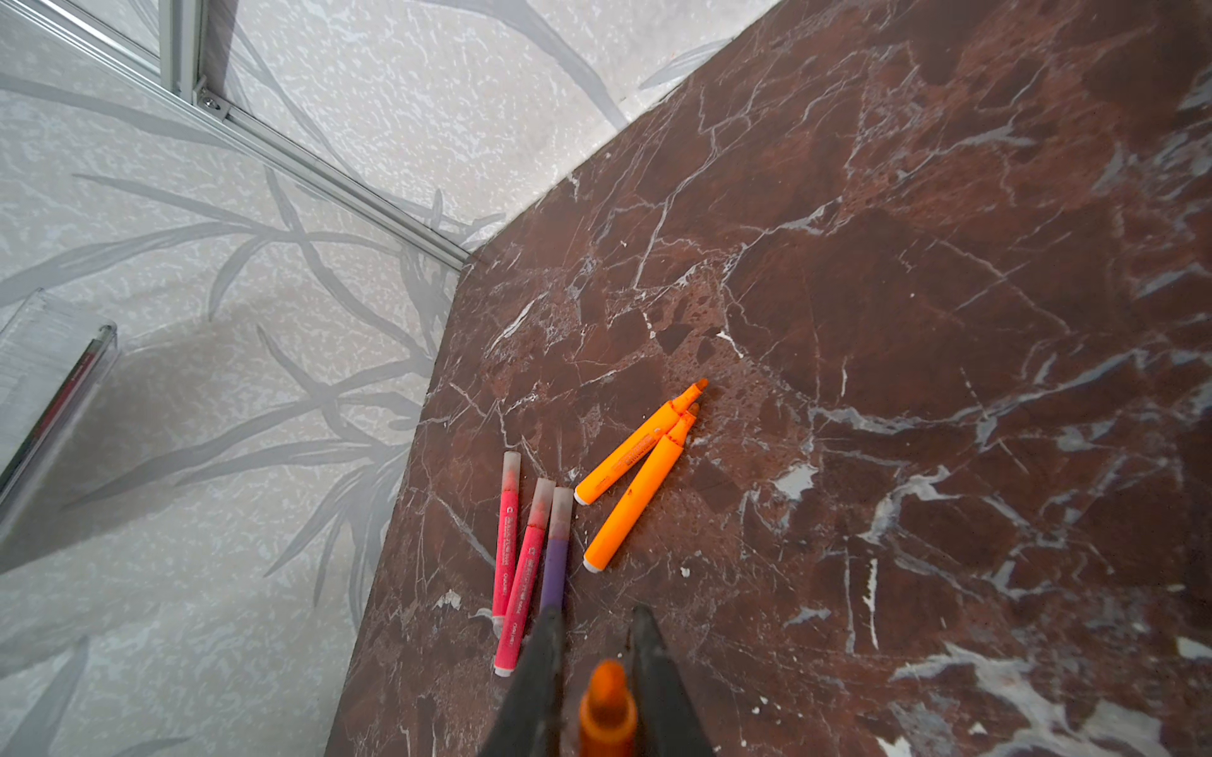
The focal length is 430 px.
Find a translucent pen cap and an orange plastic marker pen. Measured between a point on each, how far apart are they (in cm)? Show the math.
Translucent pen cap: at (562, 511), depth ≈ 32.0 cm
Orange plastic marker pen: at (646, 437), depth ≈ 28.0 cm
Offset across the image ≈ 8.1 cm
Depth offset = 32.0 - 28.0 = 4.0 cm
Total distance = sqrt(offset across the image^2 + depth offset^2) = sqrt(8.1^2 + 4.0^2) = 9.0 cm
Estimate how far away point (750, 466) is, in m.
0.23
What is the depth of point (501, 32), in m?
0.44
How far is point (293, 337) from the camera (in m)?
0.60
